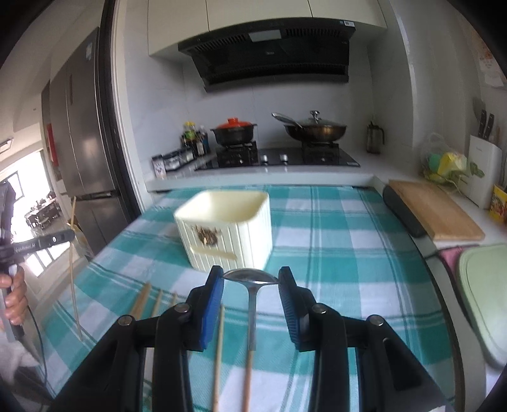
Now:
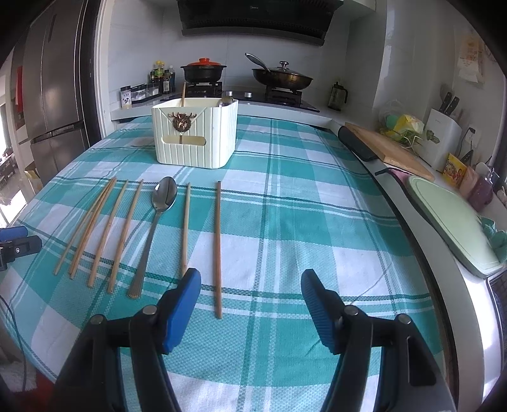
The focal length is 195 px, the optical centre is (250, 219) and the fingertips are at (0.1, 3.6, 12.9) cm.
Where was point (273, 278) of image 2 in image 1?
out of view
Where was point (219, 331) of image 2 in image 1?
out of view
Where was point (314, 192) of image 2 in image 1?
[356, 302]
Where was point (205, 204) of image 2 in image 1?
[239, 331]
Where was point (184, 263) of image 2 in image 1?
[216, 399]
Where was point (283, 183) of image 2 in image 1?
[323, 295]
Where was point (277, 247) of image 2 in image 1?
[305, 383]
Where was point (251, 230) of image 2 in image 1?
[282, 364]
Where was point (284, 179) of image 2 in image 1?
[325, 288]
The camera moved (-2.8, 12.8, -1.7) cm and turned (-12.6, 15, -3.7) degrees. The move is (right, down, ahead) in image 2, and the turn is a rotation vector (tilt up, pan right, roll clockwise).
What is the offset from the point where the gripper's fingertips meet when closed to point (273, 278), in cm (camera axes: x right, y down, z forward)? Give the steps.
In image 1: out of view, so can't triangulate
Depth by eye ≈ 20.7 cm
Right of the camera ≈ 2.5 cm
Down from the camera ≈ 6.5 cm
Offset = (right, down, depth) − fingertips = (2.5, 6.5, 20.7) − (0.1, 3.6, 12.9) = (2.4, 2.9, 7.8) cm
Between the fingers? no
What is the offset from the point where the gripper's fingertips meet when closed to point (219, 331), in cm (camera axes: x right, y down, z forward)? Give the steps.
In image 1: out of view, so can't triangulate
Depth by eye ≈ 15.7 cm
Right of the camera ≈ -2.8 cm
Down from the camera ≈ 10.4 cm
Offset = (right, down, depth) − fingertips = (-2.8, 10.4, 15.7) − (0.1, 3.6, 12.9) = (-2.9, 6.8, 2.8) cm
Between the fingers? no
